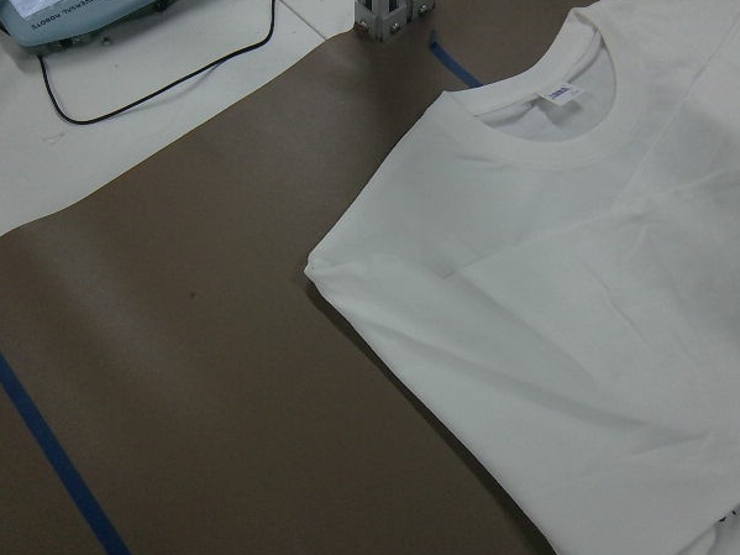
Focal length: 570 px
Where along the depth axis is pixel (599,366), counting from the camera? 36.5 centimetres
Which is farther from the spot the photo was taken from, pixel (429,268) or pixel (180,126)? pixel (180,126)
Which is farther from the spot the photo was taken from, pixel (336,388) or pixel (479,184)? pixel (479,184)
